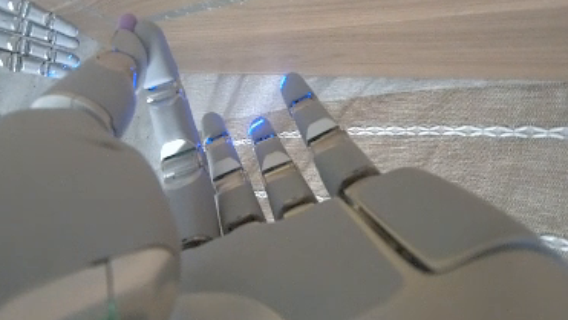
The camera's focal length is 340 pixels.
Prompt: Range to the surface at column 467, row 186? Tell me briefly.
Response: Roughly 447 millimeters.

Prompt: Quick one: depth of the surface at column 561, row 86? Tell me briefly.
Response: About 408 millimeters.

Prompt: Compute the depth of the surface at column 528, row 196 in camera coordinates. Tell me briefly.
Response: That's 410 millimeters.

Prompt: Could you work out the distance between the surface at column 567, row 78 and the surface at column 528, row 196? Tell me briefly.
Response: Looks like 117 millimeters.

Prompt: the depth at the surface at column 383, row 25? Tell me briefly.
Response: I'd say 366 millimeters.

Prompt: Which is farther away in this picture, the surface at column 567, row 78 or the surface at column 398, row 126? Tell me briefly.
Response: The surface at column 398, row 126 is deeper.

